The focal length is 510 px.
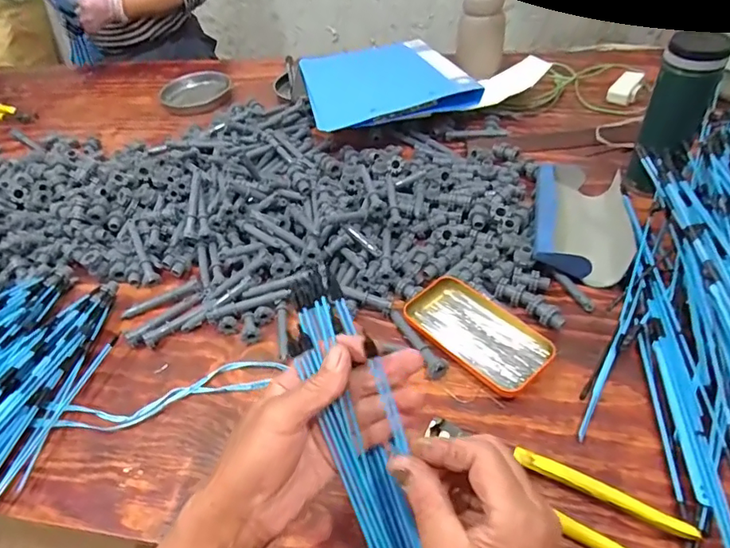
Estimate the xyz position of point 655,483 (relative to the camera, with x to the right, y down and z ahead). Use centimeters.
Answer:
(23.6, 17.0, 42.4)

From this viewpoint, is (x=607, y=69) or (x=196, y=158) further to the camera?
(x=607, y=69)

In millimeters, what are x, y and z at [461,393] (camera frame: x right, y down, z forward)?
(93, 115, 498)

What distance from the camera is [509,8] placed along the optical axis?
202.0 cm

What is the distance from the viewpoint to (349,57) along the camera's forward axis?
3.204 feet

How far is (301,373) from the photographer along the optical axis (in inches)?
13.35

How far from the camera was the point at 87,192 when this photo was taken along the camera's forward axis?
0.712 meters

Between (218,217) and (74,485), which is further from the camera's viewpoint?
(218,217)

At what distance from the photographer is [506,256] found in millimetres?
592

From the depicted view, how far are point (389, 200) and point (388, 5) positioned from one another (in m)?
1.578

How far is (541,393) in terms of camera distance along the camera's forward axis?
491 mm

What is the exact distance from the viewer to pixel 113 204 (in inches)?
27.07

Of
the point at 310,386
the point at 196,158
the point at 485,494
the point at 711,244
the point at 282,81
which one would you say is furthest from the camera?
the point at 282,81

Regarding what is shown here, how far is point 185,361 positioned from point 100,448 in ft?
0.379

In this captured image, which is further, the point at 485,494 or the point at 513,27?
the point at 513,27

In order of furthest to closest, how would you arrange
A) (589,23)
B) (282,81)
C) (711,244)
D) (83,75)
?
(589,23) > (83,75) > (282,81) > (711,244)

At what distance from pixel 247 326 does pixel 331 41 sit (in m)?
1.814

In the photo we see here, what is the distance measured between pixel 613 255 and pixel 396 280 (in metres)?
0.249

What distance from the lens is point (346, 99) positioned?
818 mm

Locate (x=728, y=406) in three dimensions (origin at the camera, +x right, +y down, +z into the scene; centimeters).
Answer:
(30.5, 11.1, 44.0)

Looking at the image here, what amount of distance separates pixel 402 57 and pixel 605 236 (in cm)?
47.9

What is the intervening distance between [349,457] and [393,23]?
6.459 ft

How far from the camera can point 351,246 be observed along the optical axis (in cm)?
60.9
